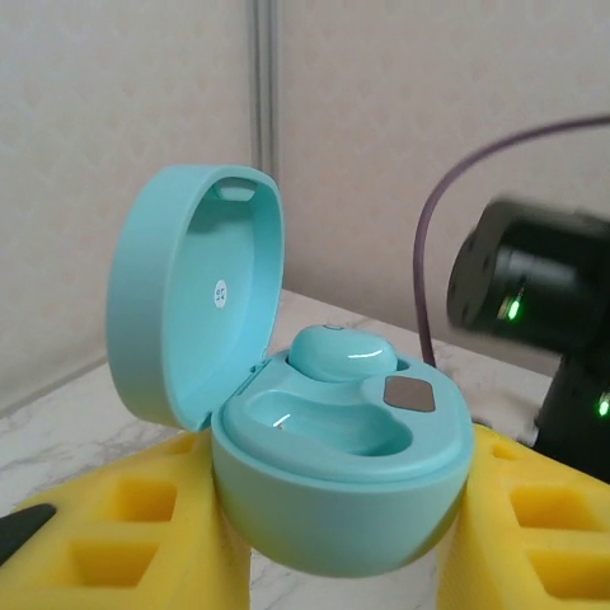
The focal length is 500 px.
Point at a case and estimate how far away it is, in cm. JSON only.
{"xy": [342, 470], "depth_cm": 5.8}
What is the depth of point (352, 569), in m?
0.063
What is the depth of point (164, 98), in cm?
66.6
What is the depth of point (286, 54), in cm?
78.2
